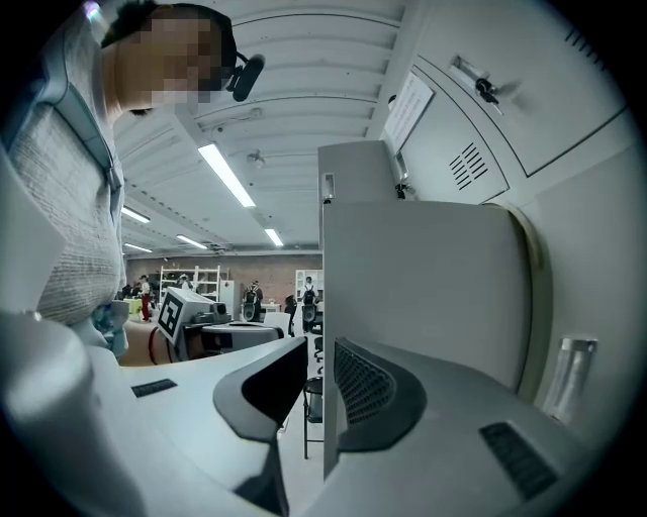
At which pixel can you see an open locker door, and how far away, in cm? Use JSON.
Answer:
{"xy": [425, 273], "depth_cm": 13.1}

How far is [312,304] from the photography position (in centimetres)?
418.2

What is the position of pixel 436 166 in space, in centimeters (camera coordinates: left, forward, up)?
(-24.5, 24.4, 20.2)

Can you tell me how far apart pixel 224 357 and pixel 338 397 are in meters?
0.123

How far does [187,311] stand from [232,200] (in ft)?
10.267

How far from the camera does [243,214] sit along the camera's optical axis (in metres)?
3.150

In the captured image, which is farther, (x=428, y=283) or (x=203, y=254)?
(x=203, y=254)

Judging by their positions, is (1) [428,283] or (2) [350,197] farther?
(2) [350,197]

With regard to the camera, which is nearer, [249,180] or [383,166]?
[383,166]

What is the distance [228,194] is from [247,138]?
133.1 cm

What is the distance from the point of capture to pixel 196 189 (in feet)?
6.897

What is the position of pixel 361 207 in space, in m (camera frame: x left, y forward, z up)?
(-0.039, 0.137, 0.051)

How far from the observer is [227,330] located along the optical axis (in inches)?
6.28

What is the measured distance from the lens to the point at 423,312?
0.129m

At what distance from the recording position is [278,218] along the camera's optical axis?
3.420 meters

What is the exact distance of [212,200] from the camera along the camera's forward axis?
2.503 metres

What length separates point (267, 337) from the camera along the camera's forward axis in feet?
0.553

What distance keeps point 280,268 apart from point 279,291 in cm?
75.5
